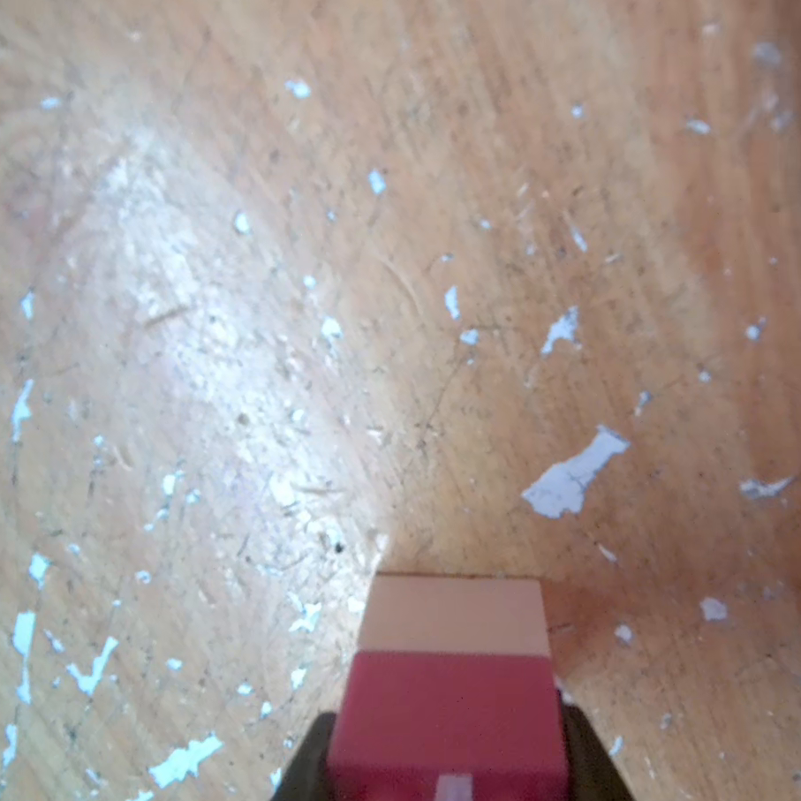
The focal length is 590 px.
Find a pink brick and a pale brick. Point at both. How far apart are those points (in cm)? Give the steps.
Pink brick: pixel (444, 696), depth ≈ 8.4 cm
Pale brick: pixel (452, 610), depth ≈ 9.7 cm
Difference in the image plane ≈ 0.7 cm
Depth difference = 9.7 - 8.4 = 1.3 cm
Distance = sqrt(difference in the image plane^2 + depth difference^2) = sqrt(0.7^2 + 1.3^2) = 1.5 cm
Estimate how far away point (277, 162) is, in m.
0.082
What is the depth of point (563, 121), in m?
0.077
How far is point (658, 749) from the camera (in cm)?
11.0
